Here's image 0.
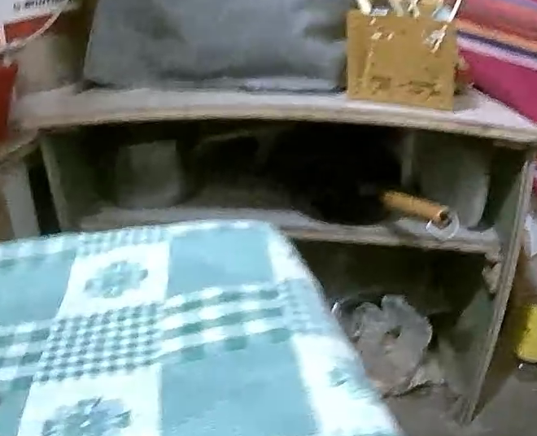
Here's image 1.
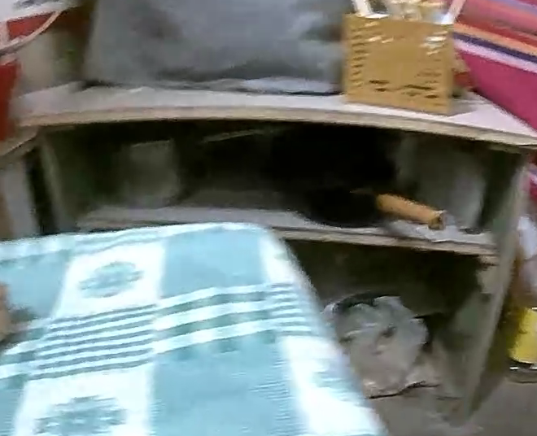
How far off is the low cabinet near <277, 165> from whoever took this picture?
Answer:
approximately 98.9 centimetres
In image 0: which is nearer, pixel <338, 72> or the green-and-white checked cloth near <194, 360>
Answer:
the green-and-white checked cloth near <194, 360>
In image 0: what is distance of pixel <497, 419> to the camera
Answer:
approximately 86.6 centimetres
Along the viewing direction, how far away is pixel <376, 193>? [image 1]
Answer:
approximately 73.0 centimetres
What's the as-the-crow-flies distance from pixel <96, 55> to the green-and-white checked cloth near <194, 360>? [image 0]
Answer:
approximately 77.8 centimetres
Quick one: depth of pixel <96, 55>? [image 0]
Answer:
approximately 88.9 centimetres
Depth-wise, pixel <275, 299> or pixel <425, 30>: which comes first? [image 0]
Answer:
pixel <275, 299>
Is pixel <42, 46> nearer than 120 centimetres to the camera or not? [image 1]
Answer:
yes
